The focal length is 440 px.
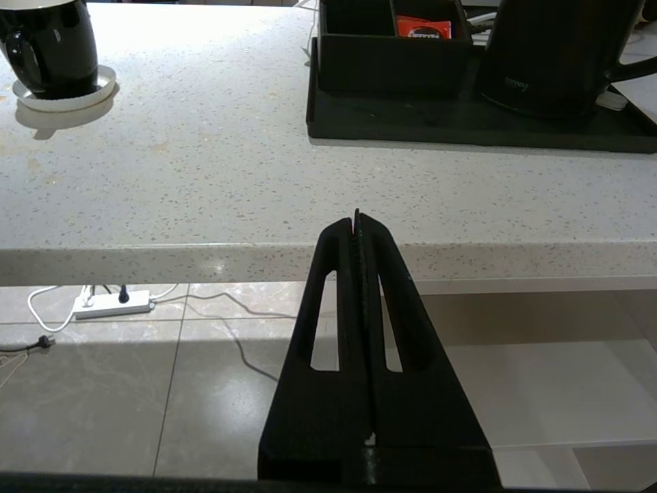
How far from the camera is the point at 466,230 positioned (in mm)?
323

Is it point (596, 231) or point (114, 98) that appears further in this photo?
point (114, 98)

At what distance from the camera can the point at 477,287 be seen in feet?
1.13

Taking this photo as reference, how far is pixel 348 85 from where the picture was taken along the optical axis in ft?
1.57

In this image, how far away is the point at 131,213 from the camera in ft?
1.05

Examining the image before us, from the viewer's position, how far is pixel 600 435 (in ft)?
2.06

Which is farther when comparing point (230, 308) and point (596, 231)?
point (230, 308)

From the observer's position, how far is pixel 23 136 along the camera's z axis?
389 mm

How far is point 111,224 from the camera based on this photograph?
0.31m

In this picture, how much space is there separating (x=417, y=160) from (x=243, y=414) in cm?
93.3

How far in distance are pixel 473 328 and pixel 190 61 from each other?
1.903 ft

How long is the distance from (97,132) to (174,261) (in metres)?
0.19

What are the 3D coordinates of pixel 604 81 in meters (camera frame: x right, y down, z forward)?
(0.278, -0.166, 0.446)

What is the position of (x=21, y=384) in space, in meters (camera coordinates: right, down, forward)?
(-0.822, 0.370, 1.145)

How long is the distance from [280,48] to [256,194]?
1.049 feet

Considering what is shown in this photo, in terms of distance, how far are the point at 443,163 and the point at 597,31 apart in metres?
0.20

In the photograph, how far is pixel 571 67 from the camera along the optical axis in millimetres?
429

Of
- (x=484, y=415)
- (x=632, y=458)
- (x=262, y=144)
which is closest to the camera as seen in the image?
(x=262, y=144)

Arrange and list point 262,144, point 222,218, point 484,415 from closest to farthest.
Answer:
point 222,218
point 262,144
point 484,415

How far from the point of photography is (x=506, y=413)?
630mm

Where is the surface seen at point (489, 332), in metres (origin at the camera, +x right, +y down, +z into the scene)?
(0.264, 0.142, 0.724)

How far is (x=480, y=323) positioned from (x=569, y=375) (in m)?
0.15
